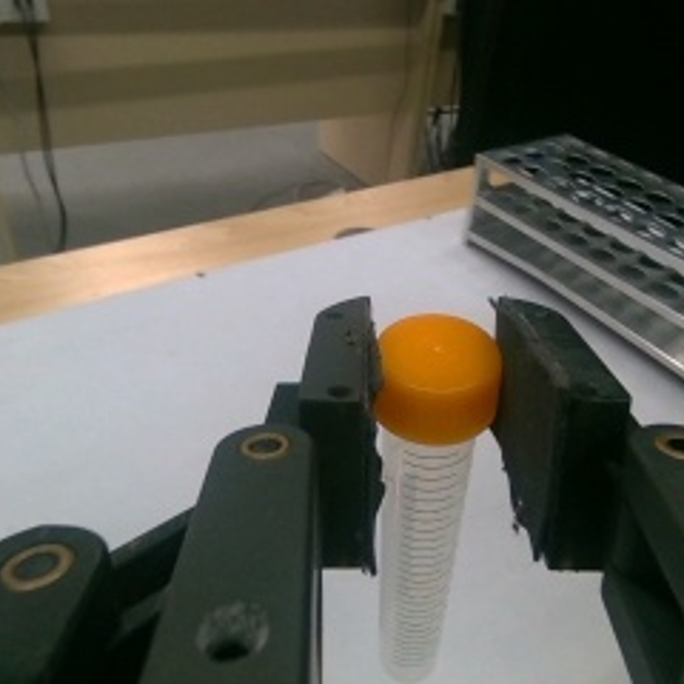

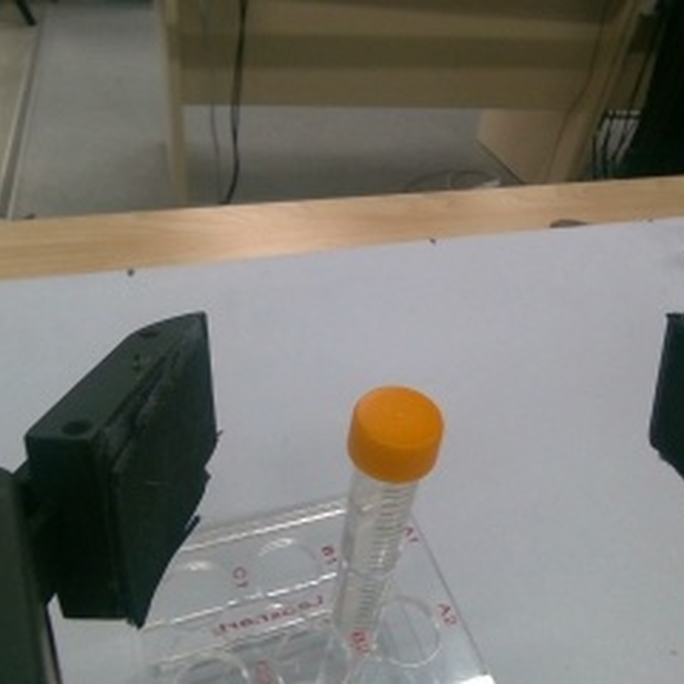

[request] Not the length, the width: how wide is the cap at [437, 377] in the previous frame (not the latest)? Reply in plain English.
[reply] For the cap at [437, 377] in the previous frame (not the latest), the width is 1.8 cm.
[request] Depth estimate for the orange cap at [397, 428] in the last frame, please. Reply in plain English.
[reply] The orange cap at [397, 428] in the last frame appears at a camera distance of 13.7 cm.
